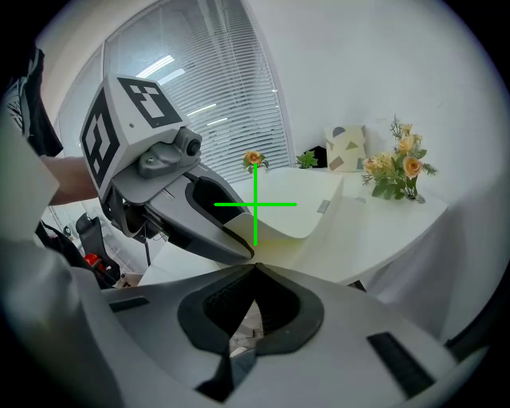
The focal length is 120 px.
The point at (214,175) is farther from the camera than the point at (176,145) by 0.045 m.
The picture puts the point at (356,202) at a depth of 0.239 m.
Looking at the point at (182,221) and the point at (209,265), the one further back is the point at (209,265).
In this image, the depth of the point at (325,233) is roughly 0.196 m.
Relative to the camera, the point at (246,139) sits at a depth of 0.600 m.
